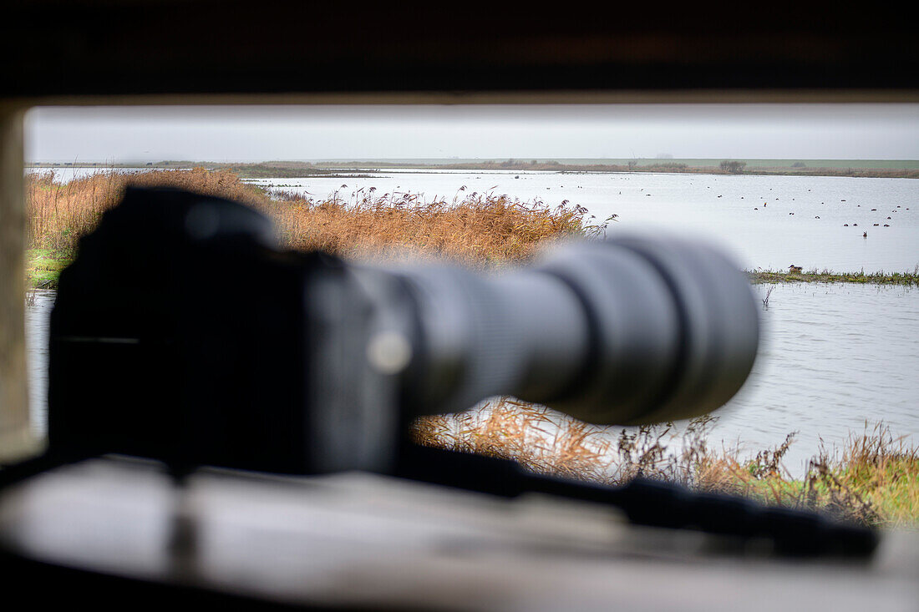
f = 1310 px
From the viewpoint of this photo, the telephoto lens at (x=363, y=337) is 649 millimetres away.
The camera sees the point at (x=664, y=248) at a depth of 691 millimetres.
Looking through the camera, the point at (x=842, y=52) is about 628 millimetres away.
The camera is separated from the point at (x=109, y=263) by 679 millimetres.
Measured from the camera, the point at (x=352, y=492) is 672 millimetres away.
Straight-line distance, the telephoto lens at (x=363, y=337) to the point at (x=664, y=248): 168 millimetres.
